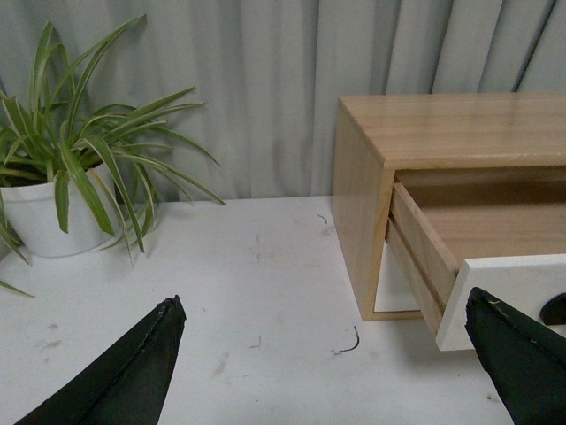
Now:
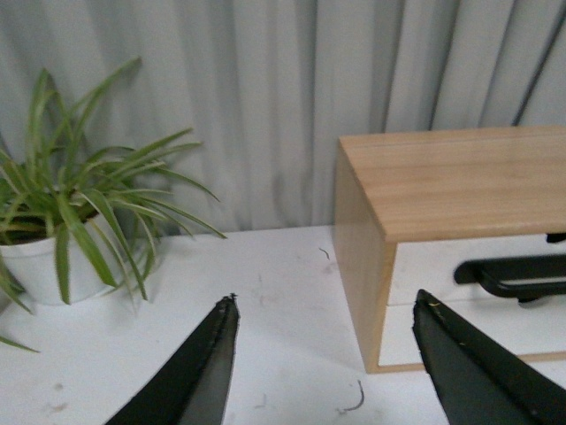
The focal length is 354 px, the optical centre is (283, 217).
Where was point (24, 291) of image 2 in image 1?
[22, 244]
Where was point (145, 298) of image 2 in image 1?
[143, 252]
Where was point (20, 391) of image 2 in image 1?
[15, 329]
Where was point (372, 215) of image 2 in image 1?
[371, 150]
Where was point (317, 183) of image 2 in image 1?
[316, 150]
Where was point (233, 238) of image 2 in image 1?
[231, 205]
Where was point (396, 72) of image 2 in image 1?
[397, 35]
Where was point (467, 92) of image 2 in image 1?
[466, 58]
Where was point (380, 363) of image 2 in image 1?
[376, 309]
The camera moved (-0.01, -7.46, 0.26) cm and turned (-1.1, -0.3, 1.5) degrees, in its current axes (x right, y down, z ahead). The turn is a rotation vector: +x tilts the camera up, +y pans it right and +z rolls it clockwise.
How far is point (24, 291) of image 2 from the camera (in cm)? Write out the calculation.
Same point in image 1: (22, 244)
Lens distortion: small
With the camera's turn undone = (22, 244) rotated by (1.1, 0.3, -1.5) degrees = (26, 244)
Disparity in y = 244 - 291 = -47 px
Pixels from centre = 244 - 217 = 27 px
Depth = (focal length × move down - pixels from centre × move ahead) / disparity = (354 × (-7.46) - 27 × 0.26) / (-47) = (-2640.84 - 7.02) / (-47) = -2647.86 / (-47) = 56.3 cm
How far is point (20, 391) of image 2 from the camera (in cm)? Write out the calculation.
Same point in image 1: (15, 329)
Lens distortion: small
With the camera's turn undone = (15, 329) rotated by (1.1, 0.3, -1.5) degrees = (22, 328)
Disparity in y = 328 - 391 = -63 px
Pixels from centre = 328 - 217 = 111 px
Depth = (focal length × move down - pixels from centre × move ahead) / disparity = (354 × (-7.46) - 111 × 0.26) / (-63) = (-2640.84 - 28.86) / (-63) = -2669.7 / (-63) = 42.4 cm
